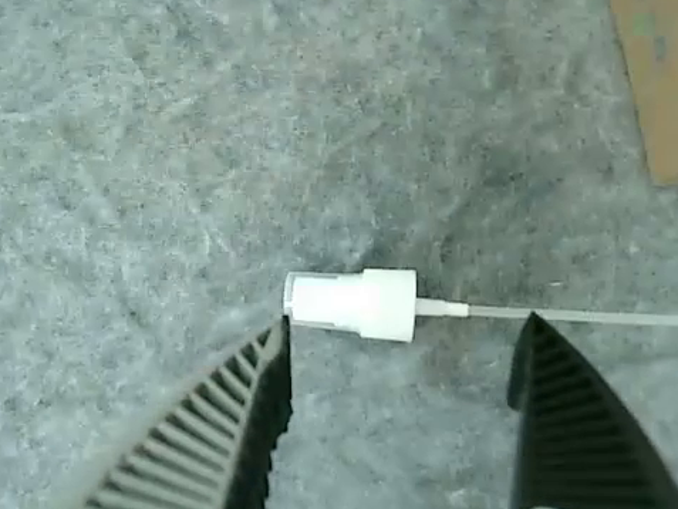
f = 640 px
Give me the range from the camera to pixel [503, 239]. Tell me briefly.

19.9 cm.

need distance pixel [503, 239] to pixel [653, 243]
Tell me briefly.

Best guess: 4.6 cm.

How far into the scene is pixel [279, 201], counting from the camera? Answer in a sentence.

That's 20.5 cm.

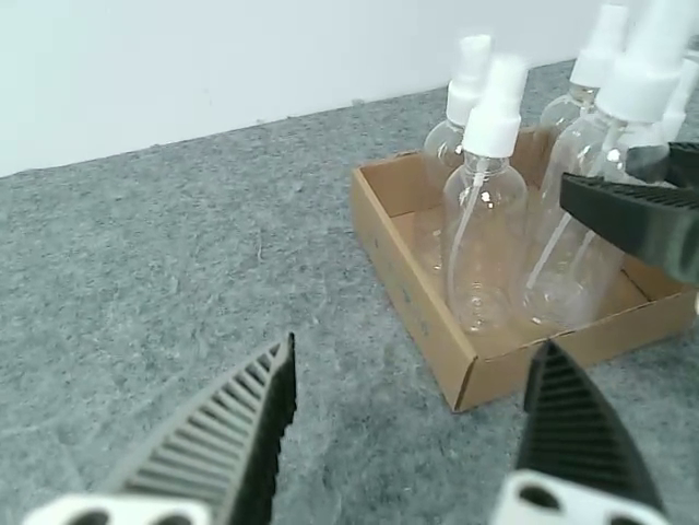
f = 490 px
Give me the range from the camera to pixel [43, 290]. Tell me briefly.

30.9 cm.

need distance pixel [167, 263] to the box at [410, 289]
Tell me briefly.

Best guess: 16.0 cm.

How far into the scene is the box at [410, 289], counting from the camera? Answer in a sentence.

That's 26.7 cm.

